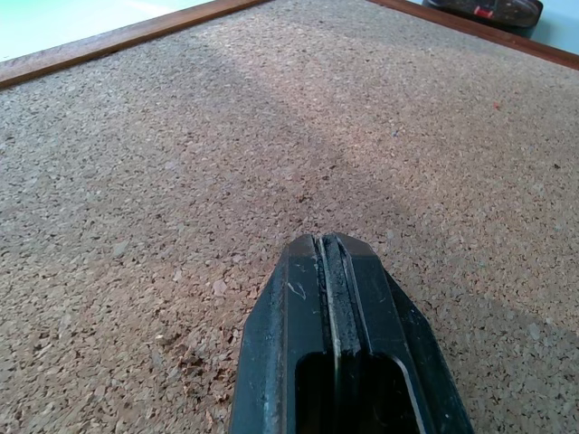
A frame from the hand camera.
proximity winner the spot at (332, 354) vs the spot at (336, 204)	The spot at (332, 354)
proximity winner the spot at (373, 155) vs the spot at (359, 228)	The spot at (359, 228)
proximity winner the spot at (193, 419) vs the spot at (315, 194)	The spot at (193, 419)
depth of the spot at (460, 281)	10.9 cm
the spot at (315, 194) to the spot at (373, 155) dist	3.5 cm
